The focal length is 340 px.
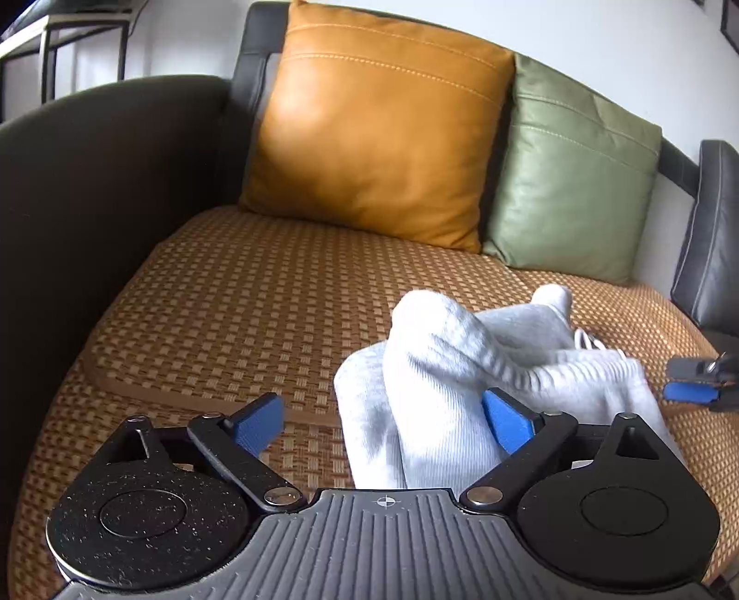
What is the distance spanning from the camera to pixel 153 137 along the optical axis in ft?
1.236

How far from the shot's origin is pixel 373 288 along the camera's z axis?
42.5 cm

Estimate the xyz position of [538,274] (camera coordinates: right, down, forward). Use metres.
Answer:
(0.303, -0.070, 0.619)

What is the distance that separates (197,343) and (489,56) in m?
0.608

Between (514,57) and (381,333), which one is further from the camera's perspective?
(514,57)

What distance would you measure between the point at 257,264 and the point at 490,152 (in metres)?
0.434

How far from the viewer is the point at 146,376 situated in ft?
0.792

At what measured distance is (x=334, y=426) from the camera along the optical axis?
0.835ft

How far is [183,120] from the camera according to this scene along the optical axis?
1.453 feet

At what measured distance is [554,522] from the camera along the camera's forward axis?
48mm

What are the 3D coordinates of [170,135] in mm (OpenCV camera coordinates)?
(-335, -279, 418)

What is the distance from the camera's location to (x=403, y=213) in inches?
21.67

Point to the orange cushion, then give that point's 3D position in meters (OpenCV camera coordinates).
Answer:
(379, 120), at (-0.005, -0.292, 0.472)

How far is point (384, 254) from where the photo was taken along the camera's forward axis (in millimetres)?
516

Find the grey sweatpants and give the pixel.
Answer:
(467, 369)

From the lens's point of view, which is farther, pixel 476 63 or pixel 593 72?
pixel 593 72

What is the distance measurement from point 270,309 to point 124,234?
0.234 metres

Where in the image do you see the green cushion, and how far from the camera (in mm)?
[568, 175], 532 mm

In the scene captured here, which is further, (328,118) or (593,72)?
(593,72)

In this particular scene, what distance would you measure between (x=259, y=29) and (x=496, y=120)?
19.77 inches
